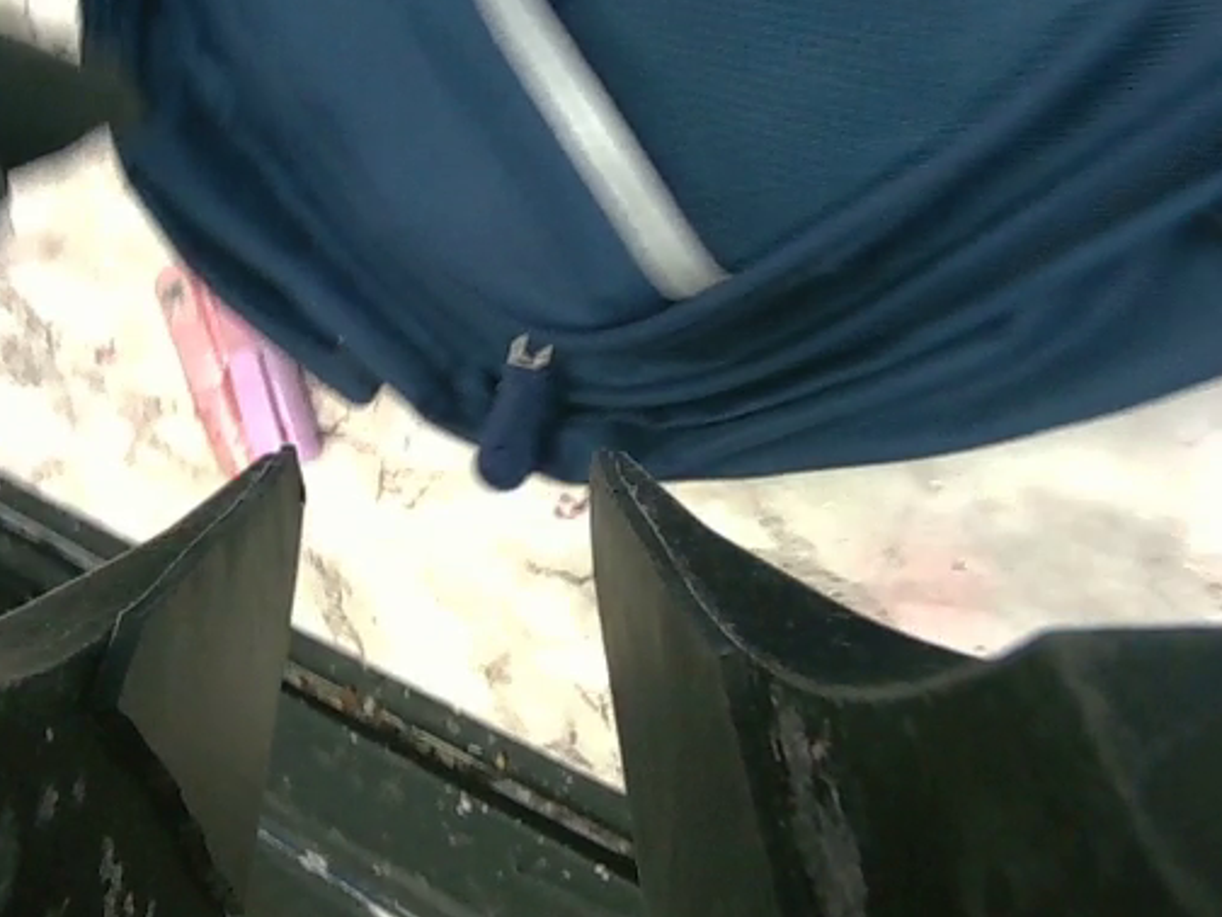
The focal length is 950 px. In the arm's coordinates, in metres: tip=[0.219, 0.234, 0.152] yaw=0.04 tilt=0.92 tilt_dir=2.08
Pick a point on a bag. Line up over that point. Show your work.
Bag: at (701, 120)
Spot straight below the gripper: (624, 413)
Error right in the image ≈ 0.024 m
Error up in the image ≈ 0.060 m
Image right, in the arm's axes = (cos(yaw), sin(yaw)) = (cos(0.04), sin(0.04)) = (0.999, 0.040)
Image up, in the arm's axes = (-sin(yaw), cos(yaw)) = (-0.040, 0.999)
Move = error right · image right + error up · image up = 0.024 · (0.999, 0.040) + 0.060 · (-0.040, 0.999) = (0.022, 0.061) m
Target = tip + move = (0.219, 0.234) + (0.022, 0.061) = (0.241, 0.295) m
Distance to move = √(0.022² + 0.061²) = 0.065 m
Lined up already (within 0.02 m)? 0.065 ≥ 0.02, so no
